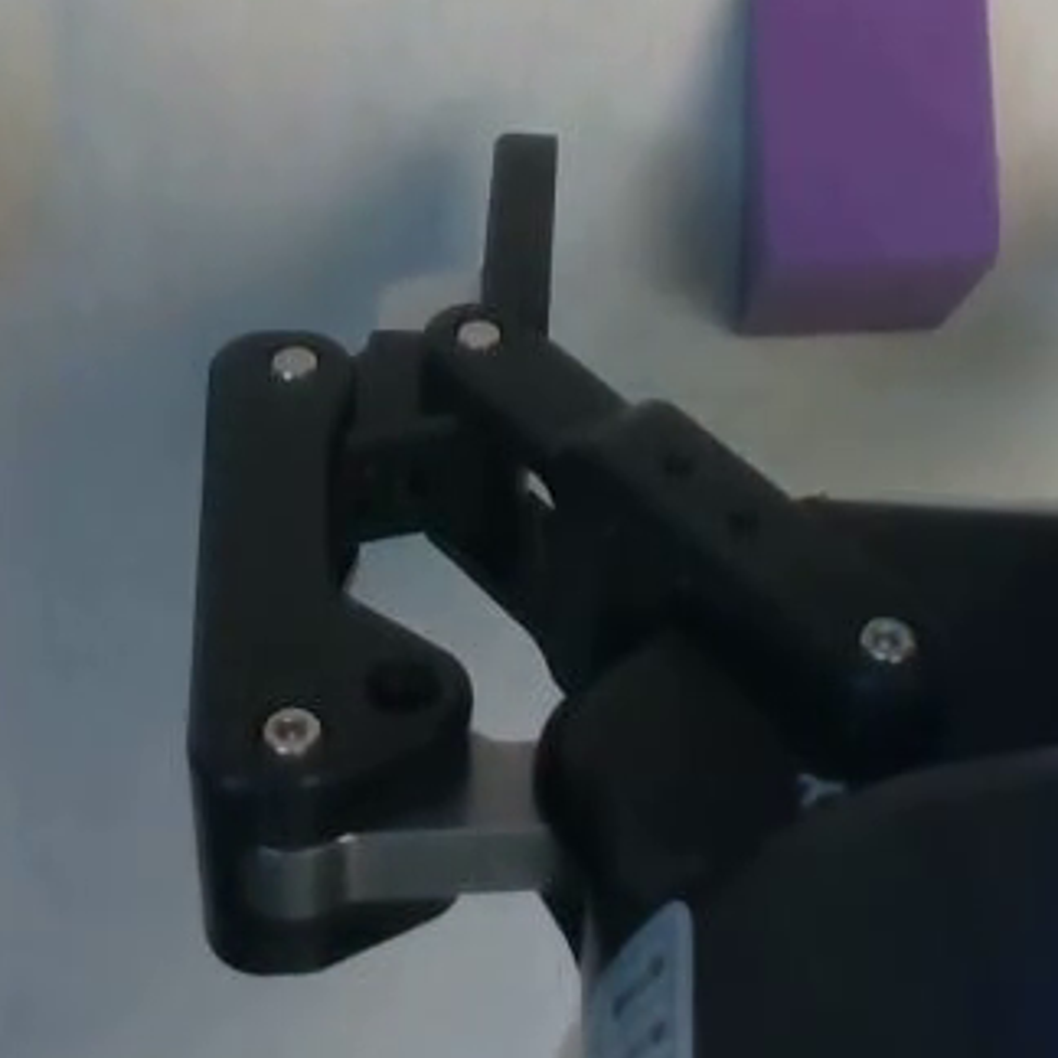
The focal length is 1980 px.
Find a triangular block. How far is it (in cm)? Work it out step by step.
Pixel: (863, 128)
Edge pixels: (752, 128), (994, 128)
Size in pixels = 994 - 752 = 242 px
Physical size ≈ 2.9 cm
Depth = focal length * physical size / size in pixels = 1980 * 2.9 / 242 = 23.7 cm
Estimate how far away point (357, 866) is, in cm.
14.4
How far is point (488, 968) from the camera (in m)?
0.353
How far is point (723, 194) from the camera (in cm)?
26.4
